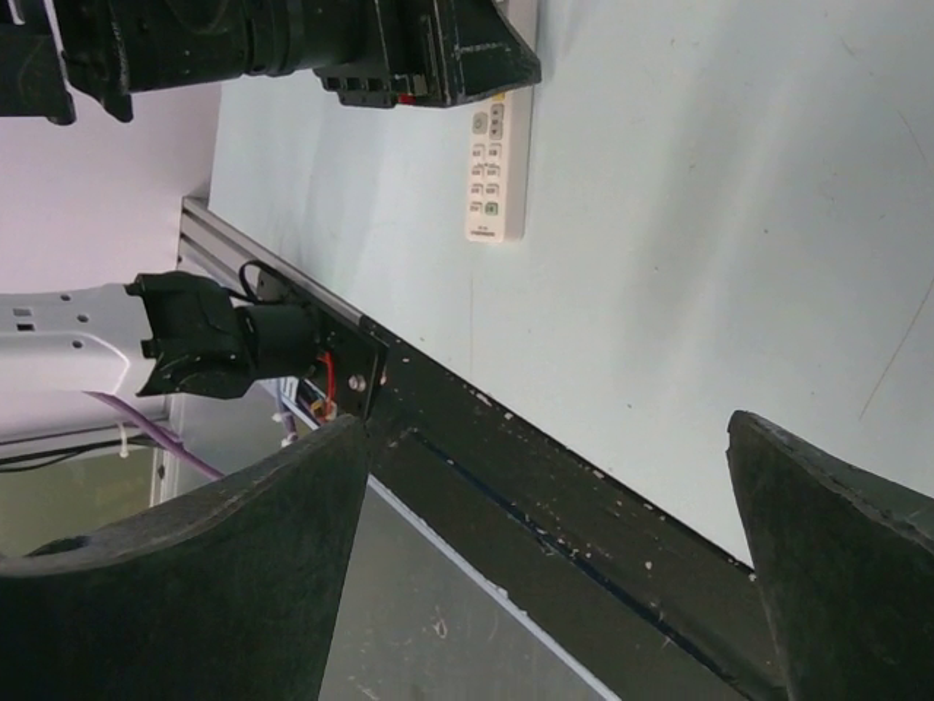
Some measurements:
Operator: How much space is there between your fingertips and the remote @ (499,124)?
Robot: Around 11.1 in.
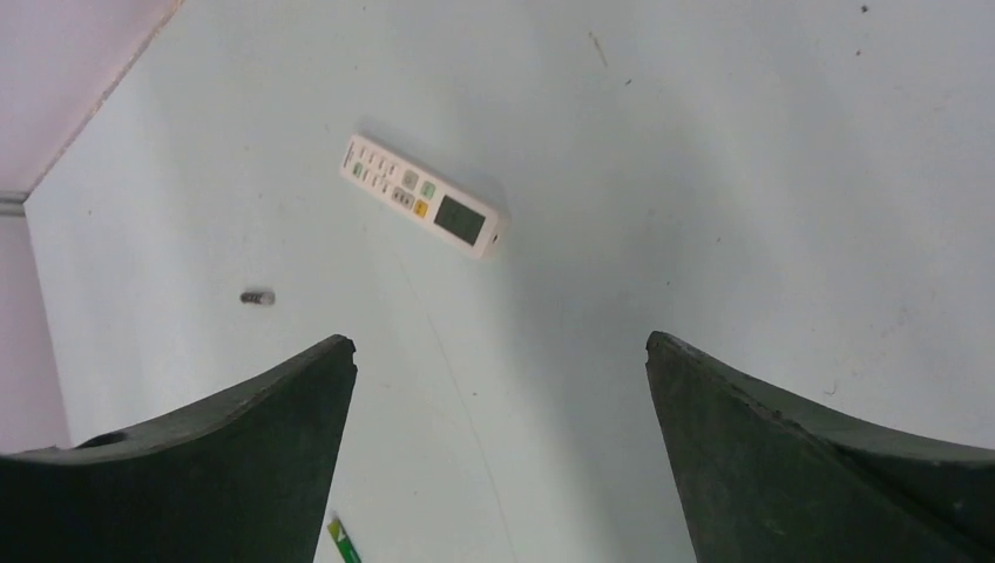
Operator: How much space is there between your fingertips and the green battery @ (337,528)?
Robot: Around 14.6 in.
